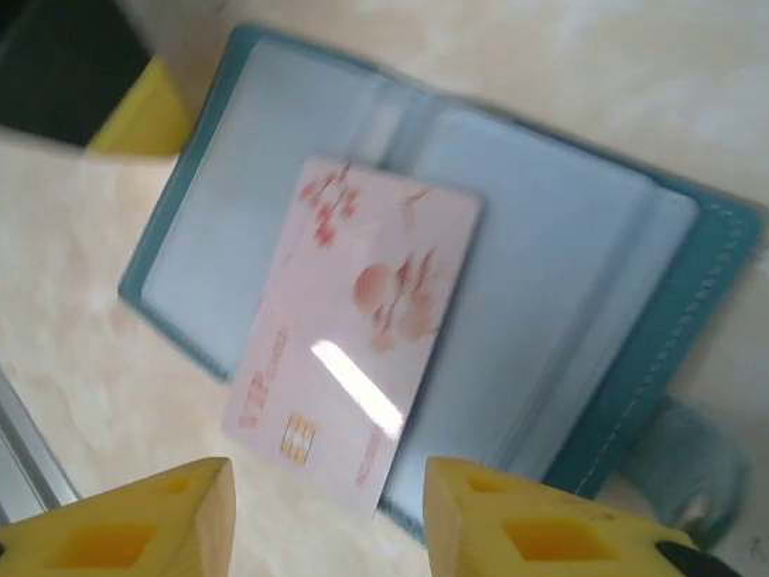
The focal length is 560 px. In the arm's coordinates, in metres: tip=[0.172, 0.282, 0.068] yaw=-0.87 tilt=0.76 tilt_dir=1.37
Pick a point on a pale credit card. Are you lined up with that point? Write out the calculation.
Pale credit card: at (375, 241)
Spot straight below the gripper: (441, 435)
Offset right in the picture ≈ -0.014 m
Offset up in the picture ≈ 0.050 m
Picture right, in the arm's axes = (cos(yaw), sin(yaw)) = (cos(-0.87), sin(-0.87)) = (0.645, -0.764)
Picture up, in the arm's axes = (-sin(yaw), cos(yaw)) = (0.764, 0.645)
Move = offset right * picture right + offset up * picture up = -0.014 * (0.645, -0.764) + 0.050 * (0.764, 0.645) = (0.029, 0.043) m
Goal = tip + move = (0.172, 0.282) + (0.029, 0.043) = (0.201, 0.325) m
Length of the move = sqrt(0.029^2 + 0.043^2) = 0.052 m
Lined up (within 0.02 m)? 0.052 >= 0.02, so no
